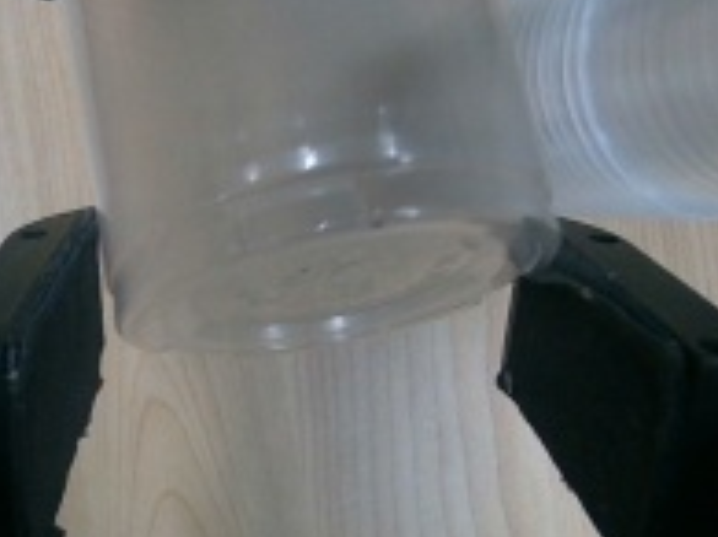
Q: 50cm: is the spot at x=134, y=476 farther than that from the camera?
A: no
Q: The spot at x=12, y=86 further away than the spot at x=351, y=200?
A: yes
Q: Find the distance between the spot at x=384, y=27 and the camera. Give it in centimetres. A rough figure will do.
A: 8
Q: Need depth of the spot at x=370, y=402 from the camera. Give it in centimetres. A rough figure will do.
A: 27
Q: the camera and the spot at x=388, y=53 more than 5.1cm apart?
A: yes
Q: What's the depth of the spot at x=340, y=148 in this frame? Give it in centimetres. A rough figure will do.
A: 8
